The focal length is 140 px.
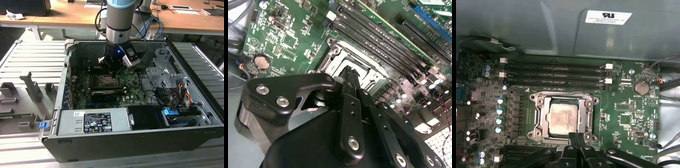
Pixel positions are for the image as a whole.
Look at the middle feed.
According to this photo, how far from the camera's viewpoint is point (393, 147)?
0.225ft

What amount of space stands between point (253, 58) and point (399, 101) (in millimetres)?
229

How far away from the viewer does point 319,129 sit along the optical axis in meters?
0.070

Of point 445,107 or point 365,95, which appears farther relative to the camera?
point 445,107

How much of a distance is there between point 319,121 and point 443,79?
8.39 inches

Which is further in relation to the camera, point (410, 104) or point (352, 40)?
point (410, 104)

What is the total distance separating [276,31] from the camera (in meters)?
0.176

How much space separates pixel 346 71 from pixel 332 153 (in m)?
0.097

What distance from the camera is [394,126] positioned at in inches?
3.95

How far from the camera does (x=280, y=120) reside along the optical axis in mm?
67

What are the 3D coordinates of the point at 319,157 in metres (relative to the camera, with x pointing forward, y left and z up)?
(0.057, 0.008, -0.031)

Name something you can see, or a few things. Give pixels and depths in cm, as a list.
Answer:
- cover [345,57]: 18.7 cm

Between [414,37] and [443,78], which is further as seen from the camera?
[443,78]

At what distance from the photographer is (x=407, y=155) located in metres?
0.086

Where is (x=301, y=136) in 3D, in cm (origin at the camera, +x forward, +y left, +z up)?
(6.2, 1.7, -2.4)

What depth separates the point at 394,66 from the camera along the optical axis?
0.635ft

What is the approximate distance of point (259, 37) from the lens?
0.182 meters
